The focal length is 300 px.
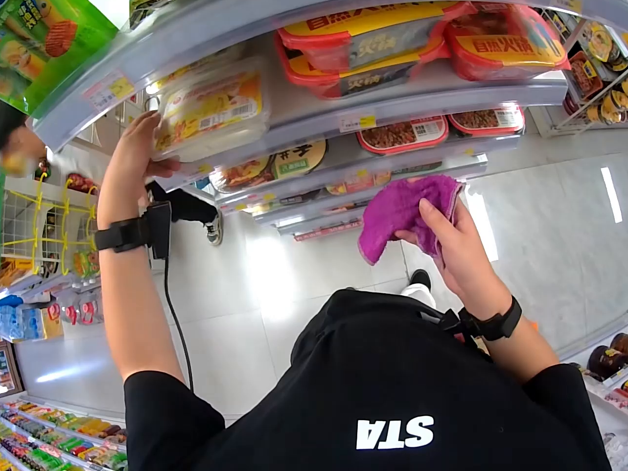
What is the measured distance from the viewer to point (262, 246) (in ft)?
5.290

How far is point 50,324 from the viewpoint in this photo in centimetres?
157.3

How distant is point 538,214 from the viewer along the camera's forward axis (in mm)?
1207

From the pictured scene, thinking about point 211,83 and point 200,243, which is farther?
point 200,243

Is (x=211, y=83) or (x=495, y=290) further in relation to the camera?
(x=211, y=83)

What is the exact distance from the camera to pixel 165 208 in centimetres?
33.9

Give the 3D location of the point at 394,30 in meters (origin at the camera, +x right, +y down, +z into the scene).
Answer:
(0.076, -0.191, 0.224)

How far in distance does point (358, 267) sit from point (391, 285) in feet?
0.577

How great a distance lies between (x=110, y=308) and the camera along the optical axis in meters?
0.294

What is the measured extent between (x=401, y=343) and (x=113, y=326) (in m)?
0.339

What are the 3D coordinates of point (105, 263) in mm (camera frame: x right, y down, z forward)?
(-249, 29, 294)

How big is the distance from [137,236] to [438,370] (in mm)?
366

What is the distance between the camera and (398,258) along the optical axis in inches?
51.28

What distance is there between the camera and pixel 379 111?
37.9 centimetres

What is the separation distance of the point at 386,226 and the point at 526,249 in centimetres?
127.8

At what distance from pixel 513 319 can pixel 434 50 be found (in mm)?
331

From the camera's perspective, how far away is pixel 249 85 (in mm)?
329

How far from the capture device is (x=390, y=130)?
0.494 m

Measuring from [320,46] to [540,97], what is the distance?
388mm

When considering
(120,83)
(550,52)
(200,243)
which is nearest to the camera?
(120,83)

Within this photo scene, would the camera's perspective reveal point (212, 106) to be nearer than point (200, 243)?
Yes

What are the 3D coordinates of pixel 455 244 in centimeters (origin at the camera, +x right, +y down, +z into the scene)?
(14.8, 0.7, 29.1)

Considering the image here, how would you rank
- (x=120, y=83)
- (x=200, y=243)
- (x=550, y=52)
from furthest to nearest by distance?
1. (x=200, y=243)
2. (x=550, y=52)
3. (x=120, y=83)
